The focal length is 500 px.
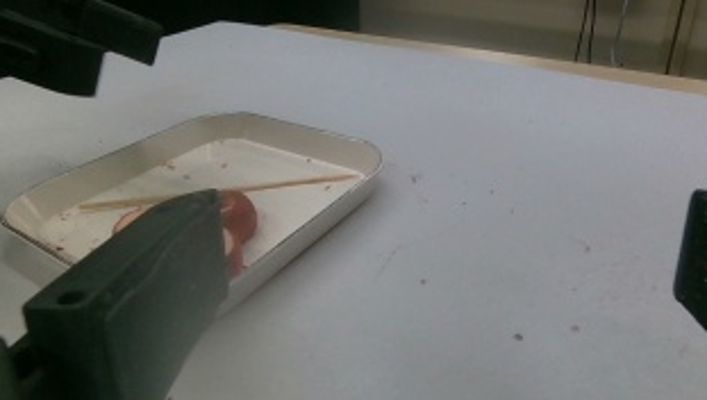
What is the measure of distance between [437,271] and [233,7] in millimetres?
1289

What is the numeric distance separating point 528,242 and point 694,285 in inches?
5.76

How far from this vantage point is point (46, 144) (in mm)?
369

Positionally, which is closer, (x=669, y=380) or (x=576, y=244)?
(x=669, y=380)

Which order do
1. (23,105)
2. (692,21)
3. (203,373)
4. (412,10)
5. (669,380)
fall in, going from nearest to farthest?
(669,380) < (203,373) < (23,105) < (692,21) < (412,10)

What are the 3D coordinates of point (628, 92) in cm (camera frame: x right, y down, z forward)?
(21.7, -8.5, 36.5)

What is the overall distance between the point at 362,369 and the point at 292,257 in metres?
0.07

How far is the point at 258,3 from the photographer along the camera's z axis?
137.0cm

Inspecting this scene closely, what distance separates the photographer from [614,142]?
11.64 inches

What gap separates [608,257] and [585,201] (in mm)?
46

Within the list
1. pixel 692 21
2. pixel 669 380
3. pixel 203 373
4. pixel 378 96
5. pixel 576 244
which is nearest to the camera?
pixel 669 380

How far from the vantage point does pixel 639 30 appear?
49.36 inches

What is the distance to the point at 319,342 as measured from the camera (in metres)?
0.19

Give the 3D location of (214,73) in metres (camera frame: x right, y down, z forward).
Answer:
(-0.131, -0.122, 0.484)

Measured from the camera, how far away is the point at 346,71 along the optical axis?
0.46 meters

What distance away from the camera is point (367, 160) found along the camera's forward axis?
0.28 m

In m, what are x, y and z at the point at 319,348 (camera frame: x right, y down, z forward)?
(-0.012, 0.054, 0.185)

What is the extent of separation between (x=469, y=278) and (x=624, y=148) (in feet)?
0.52

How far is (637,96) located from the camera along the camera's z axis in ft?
1.16

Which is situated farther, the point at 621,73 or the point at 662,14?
the point at 662,14

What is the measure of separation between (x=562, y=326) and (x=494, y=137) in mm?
165

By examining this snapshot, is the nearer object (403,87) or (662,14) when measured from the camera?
(403,87)

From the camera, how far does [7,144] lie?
0.38 m
